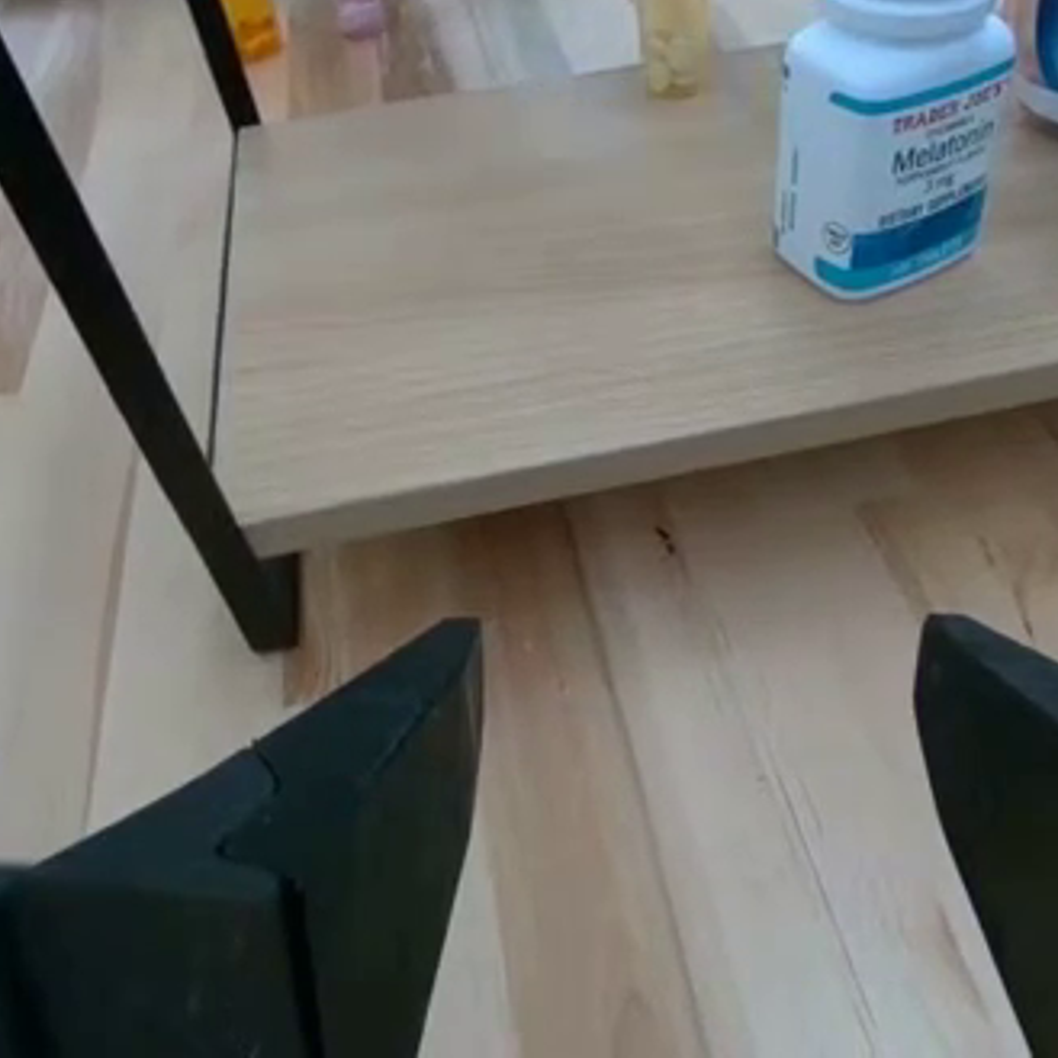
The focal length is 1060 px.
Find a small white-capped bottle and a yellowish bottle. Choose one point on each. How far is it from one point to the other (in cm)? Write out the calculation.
Small white-capped bottle: at (898, 65), depth ~ 23.5 cm
Yellowish bottle: at (664, 1), depth ~ 34.5 cm
Difference across the image ~ 8.1 cm
Depth difference = 34.5 - 23.5 = 11.0 cm
Straight-line distance = sqrt(difference across the image**2 + depth difference**2) = sqrt(8.1**2 + 11.0**2) = 13.7 cm
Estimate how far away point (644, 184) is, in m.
0.325
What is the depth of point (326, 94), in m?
0.485
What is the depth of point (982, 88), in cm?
24.6
